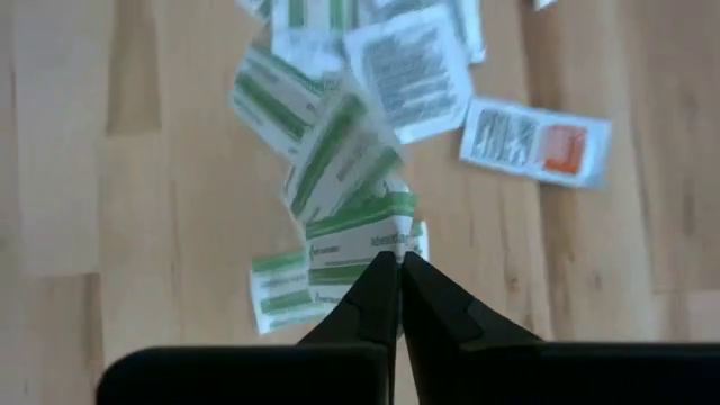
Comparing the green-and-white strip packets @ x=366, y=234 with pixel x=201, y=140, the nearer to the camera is the green-and-white strip packets @ x=366, y=234.
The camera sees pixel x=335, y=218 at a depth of 13.7 cm.
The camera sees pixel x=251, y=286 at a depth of 17.7 cm.
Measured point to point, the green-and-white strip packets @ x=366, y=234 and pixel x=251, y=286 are 8.4 cm apart.
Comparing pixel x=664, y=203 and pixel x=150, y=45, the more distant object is pixel x=150, y=45.
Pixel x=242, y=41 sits 18.2 cm from the camera.
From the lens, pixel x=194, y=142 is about 18.3 cm away.
